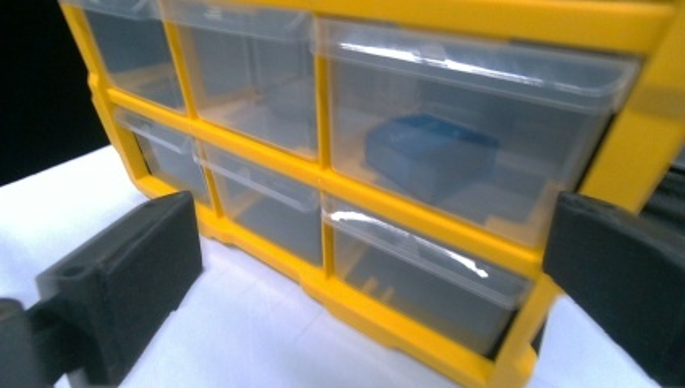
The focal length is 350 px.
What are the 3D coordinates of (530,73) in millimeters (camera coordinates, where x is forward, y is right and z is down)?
(117, 63, -40)

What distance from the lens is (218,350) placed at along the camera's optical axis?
0.798 ft

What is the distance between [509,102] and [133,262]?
0.126m

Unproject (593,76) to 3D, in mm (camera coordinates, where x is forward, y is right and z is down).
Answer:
(108, 78, -36)

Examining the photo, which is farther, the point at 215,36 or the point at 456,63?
the point at 215,36

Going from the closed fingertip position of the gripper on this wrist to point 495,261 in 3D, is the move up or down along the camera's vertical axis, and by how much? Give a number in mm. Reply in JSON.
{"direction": "down", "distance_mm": 24}

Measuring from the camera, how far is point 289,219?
25.0 centimetres

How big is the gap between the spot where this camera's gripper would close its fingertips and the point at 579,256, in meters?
0.057

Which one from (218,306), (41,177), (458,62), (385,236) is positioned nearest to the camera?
(458,62)

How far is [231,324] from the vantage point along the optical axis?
25.9 centimetres

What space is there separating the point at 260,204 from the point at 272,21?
13.4 centimetres

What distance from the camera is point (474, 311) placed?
0.626 feet

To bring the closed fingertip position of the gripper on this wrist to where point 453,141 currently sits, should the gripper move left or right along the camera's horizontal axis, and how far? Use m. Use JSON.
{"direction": "right", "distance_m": 0.038}

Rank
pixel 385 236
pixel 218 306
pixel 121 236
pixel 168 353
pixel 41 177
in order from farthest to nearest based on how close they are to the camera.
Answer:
pixel 41 177 → pixel 218 306 → pixel 168 353 → pixel 385 236 → pixel 121 236

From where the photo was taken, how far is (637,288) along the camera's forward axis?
0.068 metres

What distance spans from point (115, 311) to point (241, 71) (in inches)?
6.75

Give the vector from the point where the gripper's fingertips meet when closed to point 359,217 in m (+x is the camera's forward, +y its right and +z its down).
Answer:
(0.086, 0.001, 0.007)

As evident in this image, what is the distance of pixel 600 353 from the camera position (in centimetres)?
23.9

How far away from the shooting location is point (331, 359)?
0.237m

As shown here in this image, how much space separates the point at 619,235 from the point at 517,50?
0.072 metres

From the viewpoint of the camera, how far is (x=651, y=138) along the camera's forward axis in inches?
4.08

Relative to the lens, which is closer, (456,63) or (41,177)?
(456,63)

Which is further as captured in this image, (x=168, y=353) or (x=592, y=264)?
(x=168, y=353)

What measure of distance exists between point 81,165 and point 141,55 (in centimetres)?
25.1

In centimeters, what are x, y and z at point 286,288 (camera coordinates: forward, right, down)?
(28.4, -4.4, 7.7)

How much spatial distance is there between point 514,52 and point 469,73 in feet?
0.053

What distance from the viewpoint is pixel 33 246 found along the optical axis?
1.047 feet
